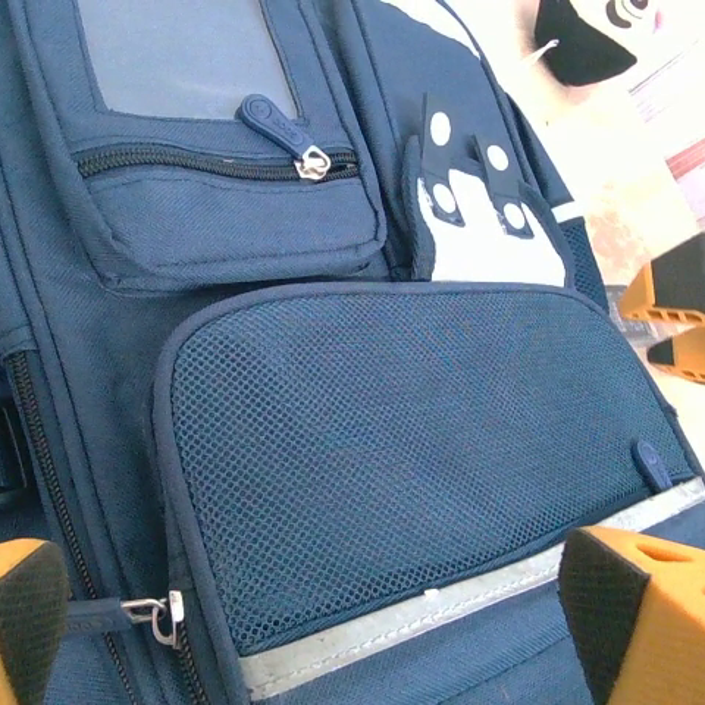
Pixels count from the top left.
Input: If the pale grey strip located at (273, 671) is pushed straight away from the dark zip located at (19, 370), which way does the pale grey strip located at (273, 671) slide in the image, right or left?
Output: right
Input: Which direction should a lid resting on the zipper located at (316, 165) be shifted in the image to cover the dark zip located at (19, 370) instead, right or left?
Output: left
Input: Trimming the image upward from its lower edge, which of the dark zip located at (19, 370) or the zipper located at (316, 165) is the last to be trimmed off?
Output: the zipper
